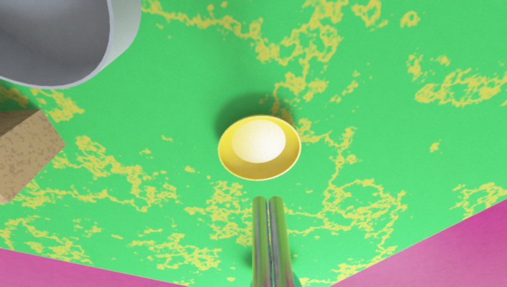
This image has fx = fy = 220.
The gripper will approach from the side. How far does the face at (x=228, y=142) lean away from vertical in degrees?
52 deg

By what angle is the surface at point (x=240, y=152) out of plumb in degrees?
90 deg

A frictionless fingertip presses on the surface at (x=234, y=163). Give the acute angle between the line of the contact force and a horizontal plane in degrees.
44 deg

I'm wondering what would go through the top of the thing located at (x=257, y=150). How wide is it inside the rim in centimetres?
6 cm

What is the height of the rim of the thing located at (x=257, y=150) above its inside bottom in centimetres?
1 cm

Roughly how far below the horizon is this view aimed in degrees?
52 deg

